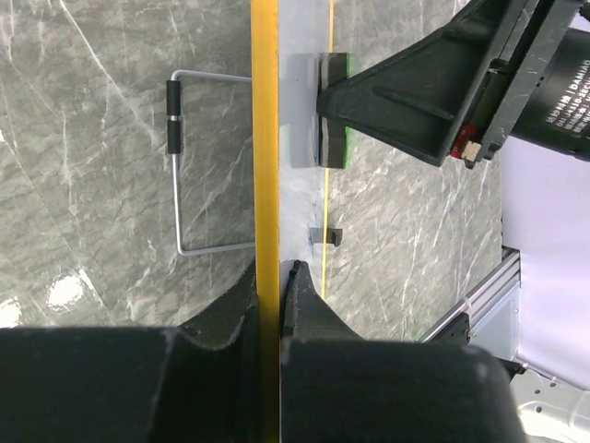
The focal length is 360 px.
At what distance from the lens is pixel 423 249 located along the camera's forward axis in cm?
52.0

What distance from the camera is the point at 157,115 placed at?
0.921ft

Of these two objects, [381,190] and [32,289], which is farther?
[381,190]

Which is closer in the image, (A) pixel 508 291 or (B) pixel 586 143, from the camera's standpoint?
(B) pixel 586 143

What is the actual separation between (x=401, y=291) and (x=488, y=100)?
0.371 meters

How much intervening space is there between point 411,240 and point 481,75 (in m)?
0.357

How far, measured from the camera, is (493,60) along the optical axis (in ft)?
0.522

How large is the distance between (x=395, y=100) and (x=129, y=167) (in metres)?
0.202

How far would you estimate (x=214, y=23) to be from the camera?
29.0cm

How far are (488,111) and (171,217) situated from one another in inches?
9.52

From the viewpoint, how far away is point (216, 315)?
8.7 cm

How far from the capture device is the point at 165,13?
0.269 metres

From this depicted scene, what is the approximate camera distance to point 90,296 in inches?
11.07

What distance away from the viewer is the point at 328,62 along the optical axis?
0.192m

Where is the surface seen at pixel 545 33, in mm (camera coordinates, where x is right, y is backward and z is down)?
(109, -155, -83)

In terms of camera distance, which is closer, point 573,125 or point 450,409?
point 450,409

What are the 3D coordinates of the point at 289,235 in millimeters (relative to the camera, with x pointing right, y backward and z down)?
(-1, -114, 4)

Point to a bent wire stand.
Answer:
(176, 166)
